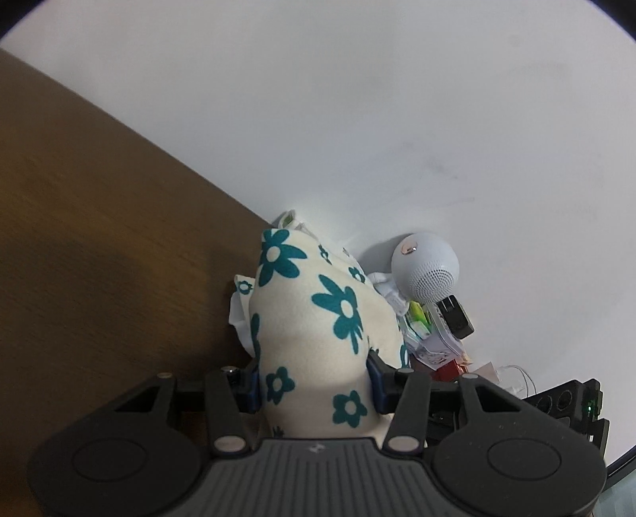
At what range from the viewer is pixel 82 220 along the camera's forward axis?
0.107m

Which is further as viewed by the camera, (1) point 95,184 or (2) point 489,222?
(2) point 489,222

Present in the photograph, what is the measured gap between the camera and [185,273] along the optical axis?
0.486 feet

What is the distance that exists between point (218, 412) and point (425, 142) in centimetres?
26.1

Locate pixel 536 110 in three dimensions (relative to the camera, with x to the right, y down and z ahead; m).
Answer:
(0.231, -0.186, 0.203)

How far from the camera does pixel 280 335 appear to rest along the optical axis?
0.370 feet

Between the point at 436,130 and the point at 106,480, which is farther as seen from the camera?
the point at 436,130

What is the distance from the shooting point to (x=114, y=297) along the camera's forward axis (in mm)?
106

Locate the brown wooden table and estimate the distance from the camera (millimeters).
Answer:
(99, 239), 112 millimeters

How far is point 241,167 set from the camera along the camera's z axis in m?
0.227

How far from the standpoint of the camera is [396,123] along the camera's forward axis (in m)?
0.217

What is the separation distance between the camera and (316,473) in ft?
0.168

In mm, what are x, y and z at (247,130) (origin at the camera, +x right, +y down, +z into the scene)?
(-55, -124, 206)

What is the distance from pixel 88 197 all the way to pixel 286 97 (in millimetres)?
157

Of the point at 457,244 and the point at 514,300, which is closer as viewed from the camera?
the point at 457,244

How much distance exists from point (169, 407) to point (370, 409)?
0.072m

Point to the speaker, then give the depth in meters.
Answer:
[425,267], 0.291 meters

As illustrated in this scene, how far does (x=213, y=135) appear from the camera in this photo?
0.203m

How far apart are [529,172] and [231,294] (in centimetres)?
33.8
